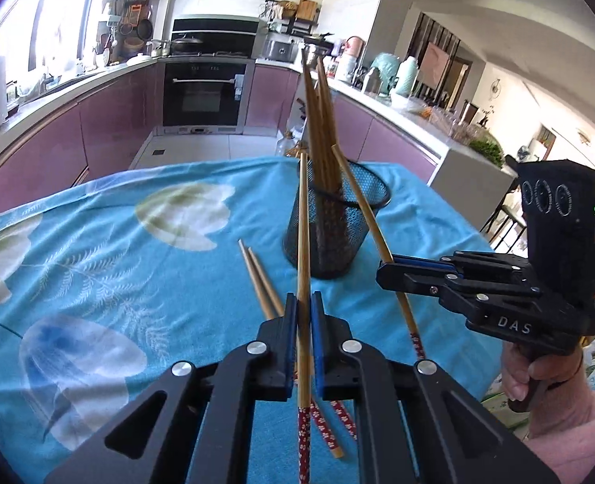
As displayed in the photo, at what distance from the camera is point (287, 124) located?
2.07 meters

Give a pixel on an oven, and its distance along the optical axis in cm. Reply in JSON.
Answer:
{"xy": [204, 97], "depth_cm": 184.2}

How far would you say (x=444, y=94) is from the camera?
6.841ft

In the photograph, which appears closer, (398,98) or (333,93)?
(398,98)

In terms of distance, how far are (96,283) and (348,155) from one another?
3.813ft

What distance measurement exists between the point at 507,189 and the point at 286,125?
1862 millimetres

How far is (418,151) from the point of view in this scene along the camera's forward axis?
697 millimetres

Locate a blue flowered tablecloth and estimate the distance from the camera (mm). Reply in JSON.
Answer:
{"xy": [101, 259], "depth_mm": 191}

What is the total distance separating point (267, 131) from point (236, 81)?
2.036 feet

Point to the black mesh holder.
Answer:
(331, 236)

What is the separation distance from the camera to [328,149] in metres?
0.22

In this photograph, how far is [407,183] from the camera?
473mm

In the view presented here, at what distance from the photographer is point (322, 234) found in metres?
0.22

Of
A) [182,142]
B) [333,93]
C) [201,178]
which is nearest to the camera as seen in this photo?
[201,178]

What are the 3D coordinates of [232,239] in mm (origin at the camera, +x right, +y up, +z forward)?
(-70, 3, 260)

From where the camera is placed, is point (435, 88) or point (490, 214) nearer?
point (490, 214)

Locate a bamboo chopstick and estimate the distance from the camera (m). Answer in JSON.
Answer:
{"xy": [303, 228], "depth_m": 0.163}

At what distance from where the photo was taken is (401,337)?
0.21m

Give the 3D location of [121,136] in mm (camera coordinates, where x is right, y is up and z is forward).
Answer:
(-1113, 653, 1129)

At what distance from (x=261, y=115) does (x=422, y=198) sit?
214.5 centimetres

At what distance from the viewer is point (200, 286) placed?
209 millimetres
